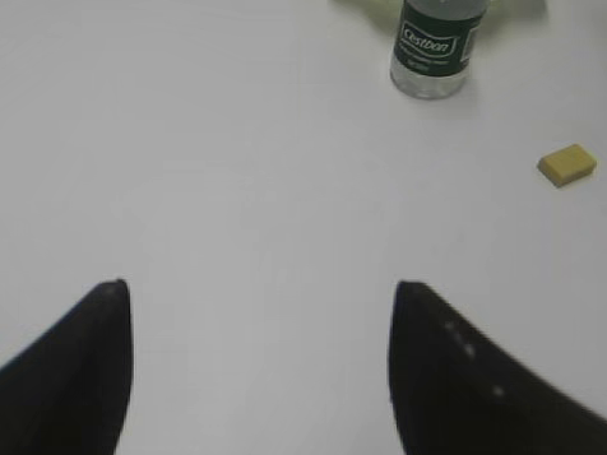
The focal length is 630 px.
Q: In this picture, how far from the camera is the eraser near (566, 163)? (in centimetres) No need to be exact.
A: About 43 cm
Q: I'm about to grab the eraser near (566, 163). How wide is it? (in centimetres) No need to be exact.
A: About 2 cm
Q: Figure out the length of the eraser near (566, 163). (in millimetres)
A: About 36 mm
